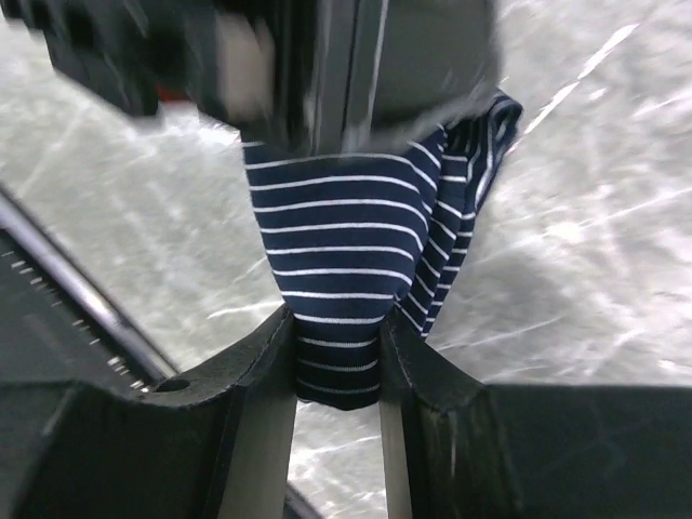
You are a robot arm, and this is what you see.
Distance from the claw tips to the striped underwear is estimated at 4 cm.
